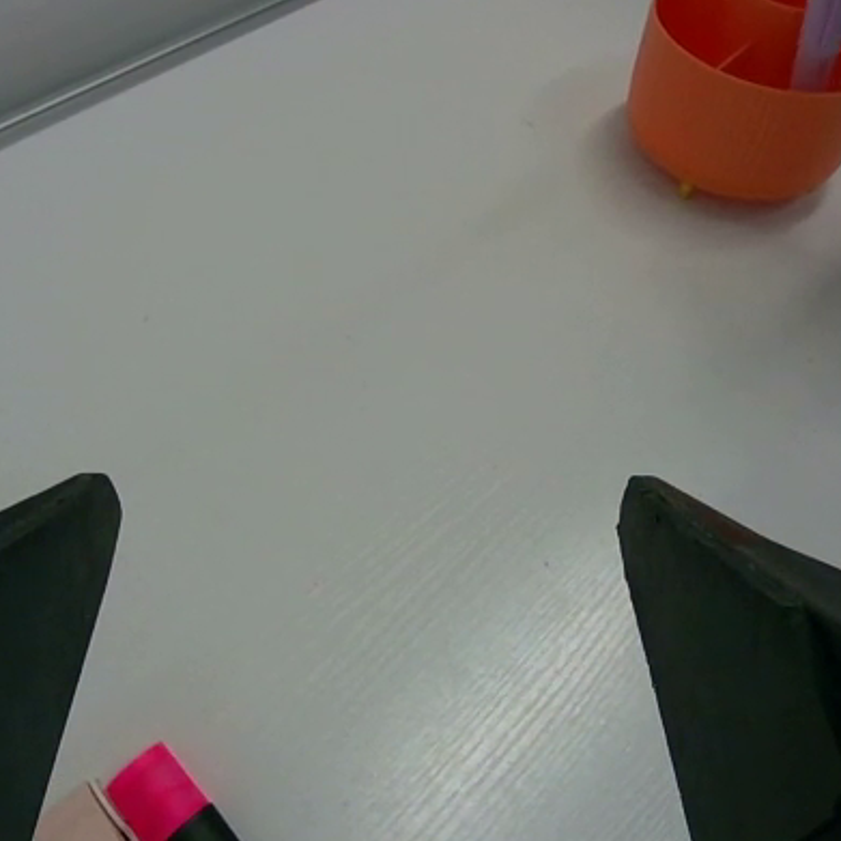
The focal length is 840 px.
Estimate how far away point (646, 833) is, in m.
0.32
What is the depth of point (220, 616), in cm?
36.6
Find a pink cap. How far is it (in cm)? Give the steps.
Location: (166, 809)
Edge pixels: (130, 764), (180, 828)
Apparent span = √((180 − 130)² + (828 − 764)²) = 81 px
Real span ≈ 3.1 cm
Depth = focal length × real span / apparent span = 840 × 3.1 / 81 = 32.1 cm
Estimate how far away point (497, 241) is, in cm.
50.7
